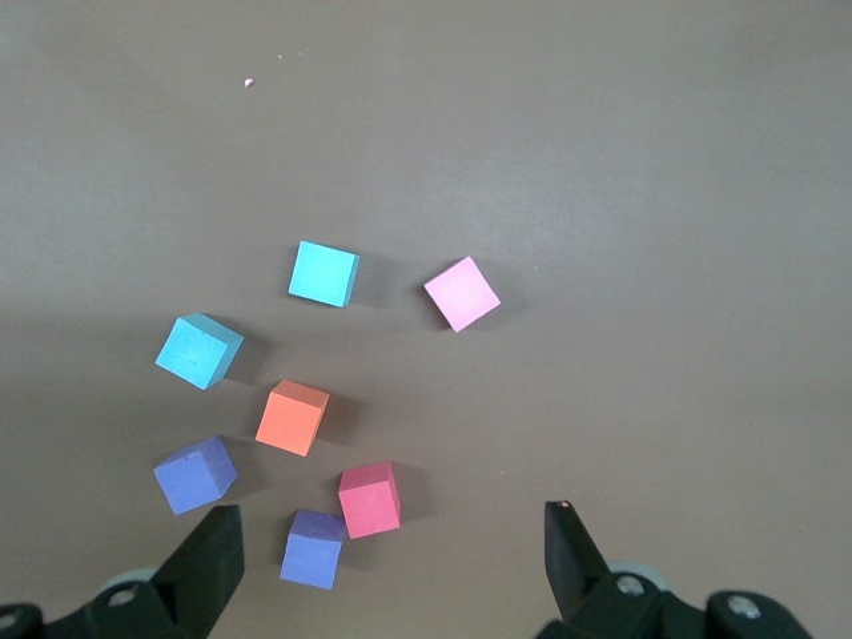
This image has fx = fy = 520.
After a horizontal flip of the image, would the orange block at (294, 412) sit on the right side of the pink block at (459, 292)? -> yes
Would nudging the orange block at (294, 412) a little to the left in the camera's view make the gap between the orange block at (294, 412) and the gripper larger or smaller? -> larger
